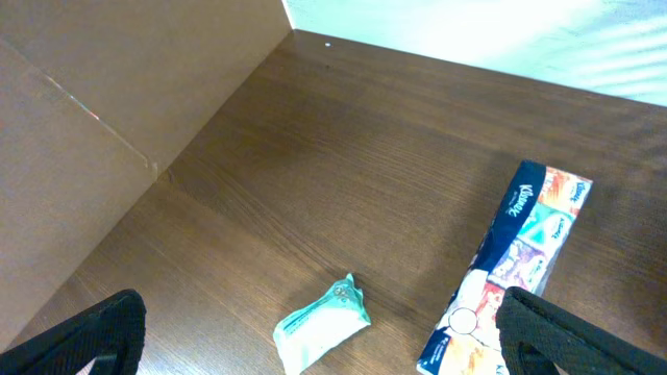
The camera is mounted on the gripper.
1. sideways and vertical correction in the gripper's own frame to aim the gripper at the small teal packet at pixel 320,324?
1.4 cm left; 22.2 cm down
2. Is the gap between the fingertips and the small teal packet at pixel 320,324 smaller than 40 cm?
yes
